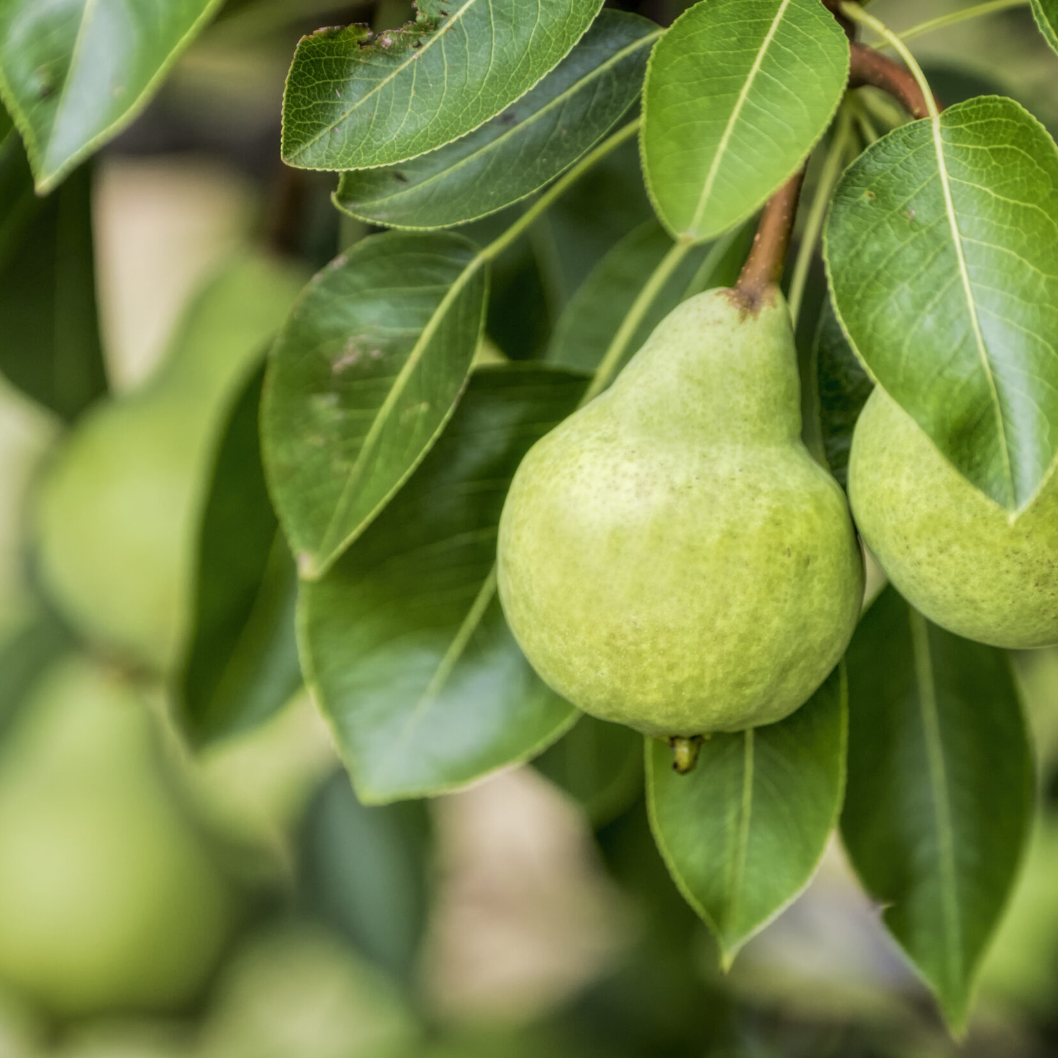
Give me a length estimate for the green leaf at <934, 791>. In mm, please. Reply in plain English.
95mm end to end.

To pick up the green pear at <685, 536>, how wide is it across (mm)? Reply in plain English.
Just about 75mm.

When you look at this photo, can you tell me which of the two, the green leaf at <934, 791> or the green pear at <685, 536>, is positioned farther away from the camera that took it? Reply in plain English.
The more distant is the green leaf.

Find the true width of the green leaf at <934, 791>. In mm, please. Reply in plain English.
Roughly 40mm.

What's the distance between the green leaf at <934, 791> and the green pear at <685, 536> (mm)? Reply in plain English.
Around 136mm.

